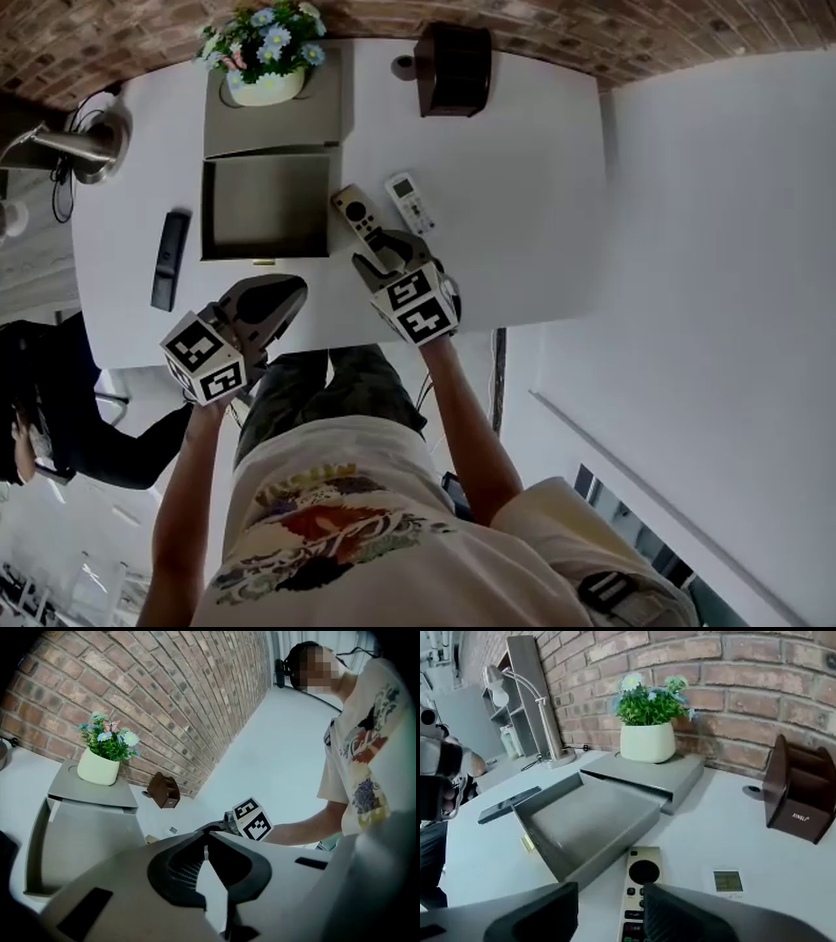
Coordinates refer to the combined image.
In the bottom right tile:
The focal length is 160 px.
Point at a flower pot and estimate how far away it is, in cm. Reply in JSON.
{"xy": [647, 741], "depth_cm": 30.9}
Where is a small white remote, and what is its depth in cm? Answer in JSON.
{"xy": [726, 882], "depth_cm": 13.9}
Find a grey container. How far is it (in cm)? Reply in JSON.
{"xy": [582, 819], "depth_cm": 29.2}
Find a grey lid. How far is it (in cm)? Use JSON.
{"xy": [671, 776], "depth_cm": 27.4}
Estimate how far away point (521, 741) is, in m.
0.849
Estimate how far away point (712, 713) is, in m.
0.301
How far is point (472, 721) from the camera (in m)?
1.231
